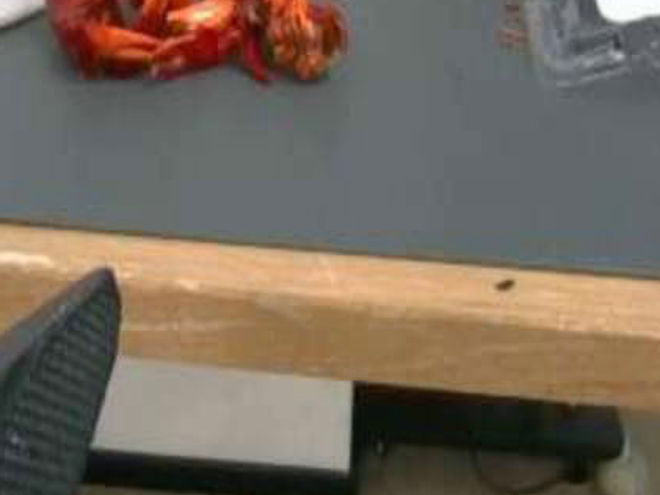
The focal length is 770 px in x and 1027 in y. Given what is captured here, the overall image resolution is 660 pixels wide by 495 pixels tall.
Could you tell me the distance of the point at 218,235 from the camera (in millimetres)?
242

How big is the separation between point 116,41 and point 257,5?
0.209 feet

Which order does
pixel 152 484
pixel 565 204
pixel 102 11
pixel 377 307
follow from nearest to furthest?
pixel 377 307, pixel 565 204, pixel 102 11, pixel 152 484

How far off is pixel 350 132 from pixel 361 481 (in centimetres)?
97.1

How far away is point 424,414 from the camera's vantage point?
1228 mm

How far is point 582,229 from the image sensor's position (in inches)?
9.86

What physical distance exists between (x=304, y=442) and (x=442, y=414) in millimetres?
232

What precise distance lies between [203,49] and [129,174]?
7.7 centimetres

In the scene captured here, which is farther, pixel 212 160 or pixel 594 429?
pixel 594 429

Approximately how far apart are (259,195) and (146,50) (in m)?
0.088

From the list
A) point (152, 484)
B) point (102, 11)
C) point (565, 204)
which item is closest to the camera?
point (565, 204)

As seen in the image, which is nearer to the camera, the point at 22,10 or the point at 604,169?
the point at 604,169

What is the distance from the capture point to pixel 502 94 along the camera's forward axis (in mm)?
324

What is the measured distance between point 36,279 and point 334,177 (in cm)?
10.0

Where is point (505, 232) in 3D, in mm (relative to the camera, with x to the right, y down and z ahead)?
(58, -4, 248)

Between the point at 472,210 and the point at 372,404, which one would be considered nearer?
the point at 472,210

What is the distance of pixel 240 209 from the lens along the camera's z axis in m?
0.255

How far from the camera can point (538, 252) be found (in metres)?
0.241

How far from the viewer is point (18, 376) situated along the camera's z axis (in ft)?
0.312

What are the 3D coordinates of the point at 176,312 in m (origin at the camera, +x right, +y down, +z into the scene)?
(-0.045, 0.014, 0.230)

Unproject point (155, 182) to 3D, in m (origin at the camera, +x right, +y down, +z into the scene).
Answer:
(-0.059, -0.017, 0.264)

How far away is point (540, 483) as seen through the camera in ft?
3.998

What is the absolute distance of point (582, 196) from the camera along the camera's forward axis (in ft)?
0.871
